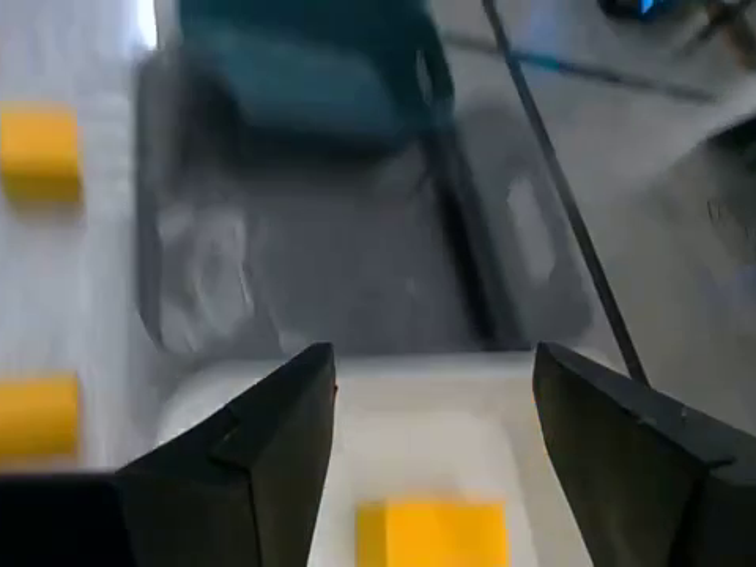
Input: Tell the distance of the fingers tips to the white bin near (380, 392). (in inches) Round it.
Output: Roughly 6 inches
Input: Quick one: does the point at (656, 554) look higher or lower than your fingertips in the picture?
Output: Lower
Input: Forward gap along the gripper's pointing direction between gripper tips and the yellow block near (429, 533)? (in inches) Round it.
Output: Roughly 3 inches
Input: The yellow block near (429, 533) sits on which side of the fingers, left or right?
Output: Right
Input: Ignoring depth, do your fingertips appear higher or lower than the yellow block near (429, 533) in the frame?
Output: Higher
